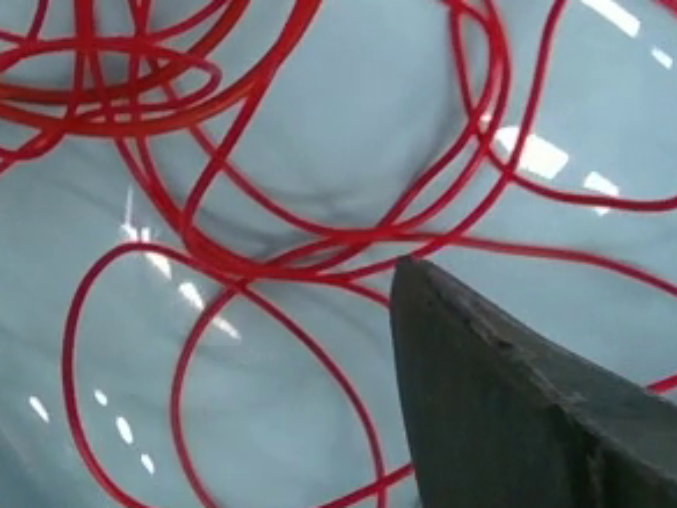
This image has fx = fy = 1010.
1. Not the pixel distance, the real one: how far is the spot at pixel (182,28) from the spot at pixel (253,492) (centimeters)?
A straight line from the spot at pixel (182,28) to the spot at pixel (253,492) would be 10.6 cm long.
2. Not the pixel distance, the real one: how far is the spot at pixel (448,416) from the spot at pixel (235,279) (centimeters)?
A straight line from the spot at pixel (448,416) to the spot at pixel (235,279) would be 9.5 cm long.
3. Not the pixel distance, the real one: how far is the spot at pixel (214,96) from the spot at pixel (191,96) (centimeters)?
A straight line from the spot at pixel (214,96) to the spot at pixel (191,96) would be 0.5 cm long.
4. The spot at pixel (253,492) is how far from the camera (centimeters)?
From where the picture was taken, the spot at pixel (253,492) is about 23.0 cm away.
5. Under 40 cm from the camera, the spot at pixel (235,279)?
yes
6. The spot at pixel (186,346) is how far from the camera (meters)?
Seen from the camera, the spot at pixel (186,346) lies at a depth of 0.215 m.
